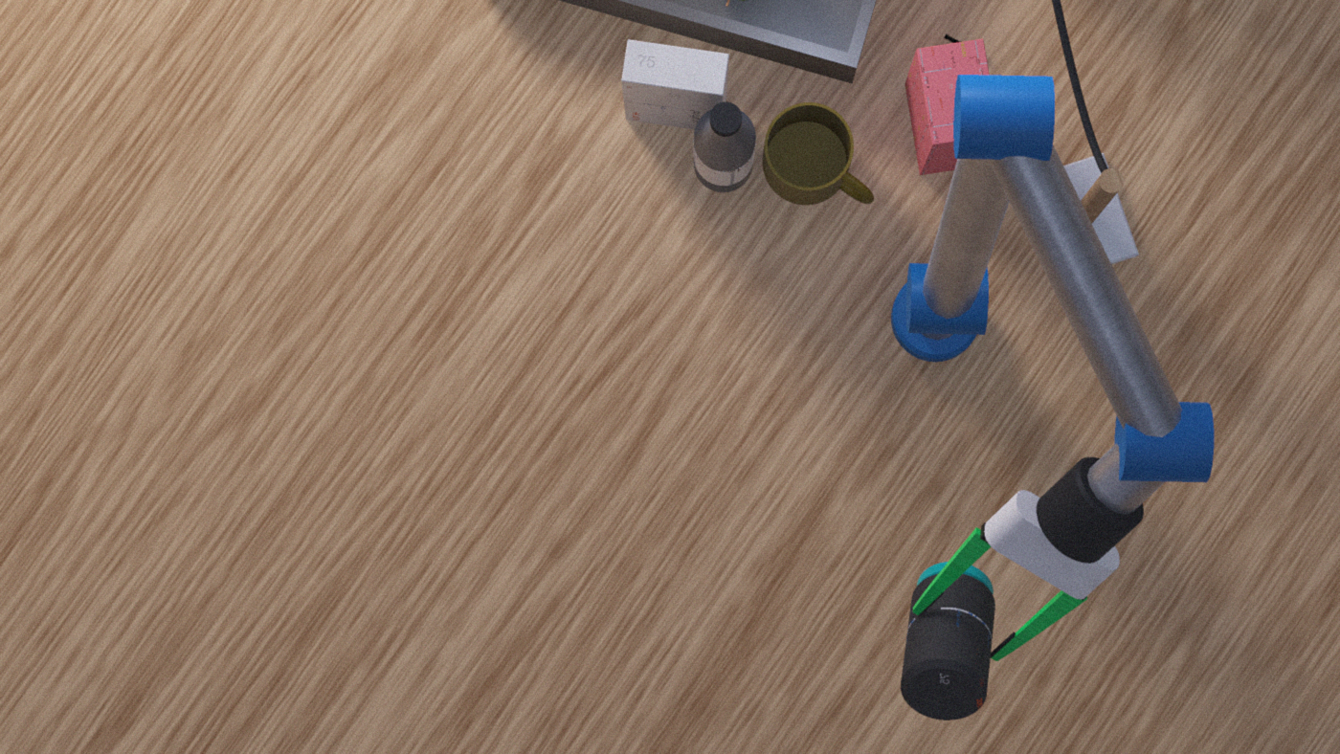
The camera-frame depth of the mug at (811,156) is 2.96 metres.
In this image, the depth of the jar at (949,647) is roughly 2.58 metres.
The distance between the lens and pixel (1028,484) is 2.93 metres.
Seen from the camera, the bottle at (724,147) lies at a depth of 2.79 metres.
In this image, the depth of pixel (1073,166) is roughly 2.95 metres.
